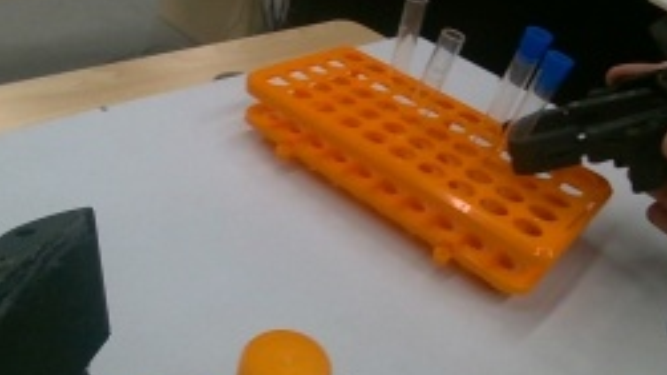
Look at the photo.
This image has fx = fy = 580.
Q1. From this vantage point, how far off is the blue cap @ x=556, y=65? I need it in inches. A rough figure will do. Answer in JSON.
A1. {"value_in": 13}

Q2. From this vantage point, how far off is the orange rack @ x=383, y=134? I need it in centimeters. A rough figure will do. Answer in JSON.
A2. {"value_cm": 38}

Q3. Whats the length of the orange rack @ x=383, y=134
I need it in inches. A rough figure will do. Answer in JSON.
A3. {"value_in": 10}

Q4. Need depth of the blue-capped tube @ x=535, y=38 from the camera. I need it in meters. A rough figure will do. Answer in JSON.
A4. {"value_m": 0.35}

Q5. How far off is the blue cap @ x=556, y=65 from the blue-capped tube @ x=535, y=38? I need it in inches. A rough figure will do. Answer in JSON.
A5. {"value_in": 1}

